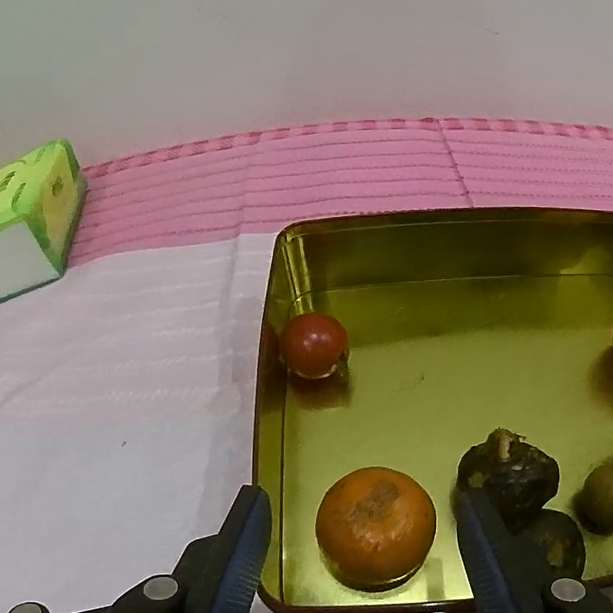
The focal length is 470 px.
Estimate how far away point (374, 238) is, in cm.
22.9
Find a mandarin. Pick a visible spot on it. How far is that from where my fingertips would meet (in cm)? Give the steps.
Where the fingertips would meet: at (360, 498), depth ≈ 13.1 cm
Mandarin: at (376, 524), depth ≈ 14.9 cm
Ahead = object depth - fingertip depth = 14.9 - 13.1 = 1.8 cm
Right of the fingertips ≈ 0.5 cm
Down from the fingertips ≈ 1.4 cm
Straight-line distance = sqrt(ahead^2 + right^2 + down^2) = sqrt(1.8^2 + 0.5^2 + 1.4^2) = 2.3 cm
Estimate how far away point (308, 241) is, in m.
0.225
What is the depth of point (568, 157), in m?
0.339
